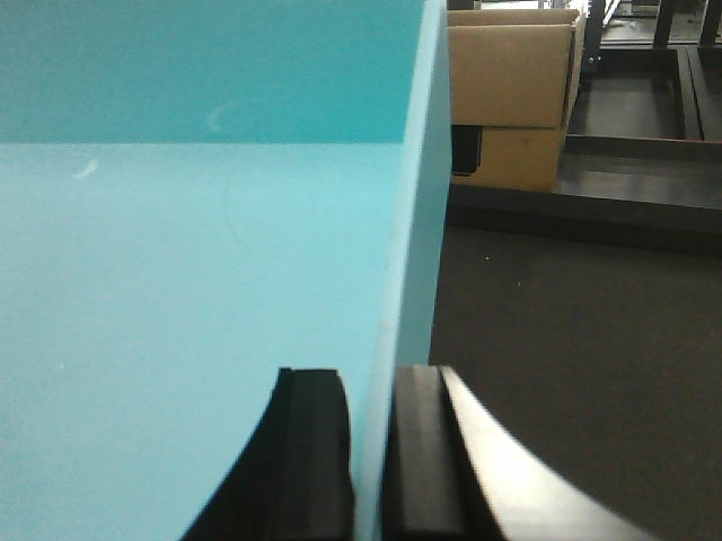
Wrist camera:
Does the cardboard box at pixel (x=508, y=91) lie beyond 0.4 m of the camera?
Yes.
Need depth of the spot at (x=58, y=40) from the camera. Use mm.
233 mm.
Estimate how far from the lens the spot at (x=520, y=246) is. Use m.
0.888 m.
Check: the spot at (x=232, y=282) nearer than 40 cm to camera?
Yes.
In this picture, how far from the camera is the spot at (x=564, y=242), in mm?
880 mm.
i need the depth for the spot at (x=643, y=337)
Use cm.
72.5 cm.
